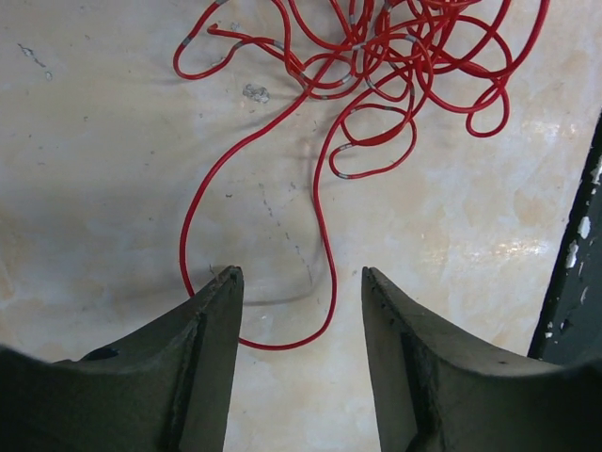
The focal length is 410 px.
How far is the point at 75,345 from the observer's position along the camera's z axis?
14.6 centimetres

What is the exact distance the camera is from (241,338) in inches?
6.57

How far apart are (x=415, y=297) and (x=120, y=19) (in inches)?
6.25

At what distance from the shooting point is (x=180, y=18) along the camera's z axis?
123mm

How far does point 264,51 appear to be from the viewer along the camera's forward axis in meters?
0.134

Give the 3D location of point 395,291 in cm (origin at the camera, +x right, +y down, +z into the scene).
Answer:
(2.8, 1.9, 12.1)

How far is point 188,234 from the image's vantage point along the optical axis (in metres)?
0.146

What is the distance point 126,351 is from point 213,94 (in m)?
0.089

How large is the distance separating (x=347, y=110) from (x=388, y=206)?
4.4 cm

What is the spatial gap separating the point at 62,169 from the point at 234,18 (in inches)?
2.83

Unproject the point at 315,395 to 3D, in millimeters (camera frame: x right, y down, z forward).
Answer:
(7, 80, 190)

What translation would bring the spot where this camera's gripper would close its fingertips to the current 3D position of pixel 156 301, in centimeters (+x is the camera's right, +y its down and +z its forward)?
(-5.4, 0.9, 0.1)

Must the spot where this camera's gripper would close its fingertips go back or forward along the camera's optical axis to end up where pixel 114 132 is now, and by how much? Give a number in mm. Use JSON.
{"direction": "back", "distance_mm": 22}

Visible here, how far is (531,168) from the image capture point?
187 millimetres

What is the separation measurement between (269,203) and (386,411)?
81 millimetres

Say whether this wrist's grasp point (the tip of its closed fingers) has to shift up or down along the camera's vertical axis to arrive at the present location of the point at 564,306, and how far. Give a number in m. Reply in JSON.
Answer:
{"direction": "down", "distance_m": 0.026}

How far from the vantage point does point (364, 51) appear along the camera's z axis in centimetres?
14.2

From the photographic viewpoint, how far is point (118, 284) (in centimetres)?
14.4

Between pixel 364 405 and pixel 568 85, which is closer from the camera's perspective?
pixel 568 85

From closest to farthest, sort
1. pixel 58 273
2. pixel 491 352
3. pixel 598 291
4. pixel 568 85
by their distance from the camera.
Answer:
pixel 491 352, pixel 58 273, pixel 568 85, pixel 598 291

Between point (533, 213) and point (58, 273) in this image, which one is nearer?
point (58, 273)

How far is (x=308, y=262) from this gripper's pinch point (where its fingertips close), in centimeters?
1.7

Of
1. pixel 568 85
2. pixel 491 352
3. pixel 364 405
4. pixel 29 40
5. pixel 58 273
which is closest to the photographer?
pixel 491 352

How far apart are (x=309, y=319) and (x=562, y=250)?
0.143 meters

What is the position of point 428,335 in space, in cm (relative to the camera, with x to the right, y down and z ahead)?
(2.7, 2.4, 8.7)

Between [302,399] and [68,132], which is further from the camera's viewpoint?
[302,399]

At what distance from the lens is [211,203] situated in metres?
0.145
